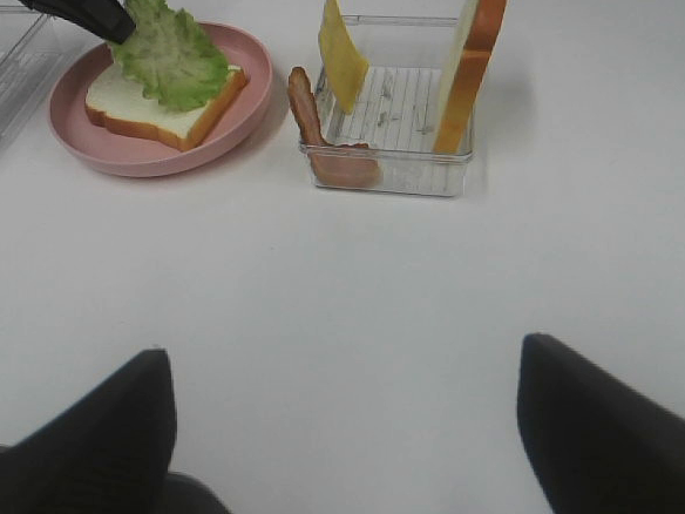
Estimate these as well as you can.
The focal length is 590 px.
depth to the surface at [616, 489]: 8.6 cm
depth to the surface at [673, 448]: 7.8 cm
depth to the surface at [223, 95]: 53.4 cm
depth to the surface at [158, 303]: 42.1 cm
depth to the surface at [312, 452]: 35.1 cm
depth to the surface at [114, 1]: 45.9 cm
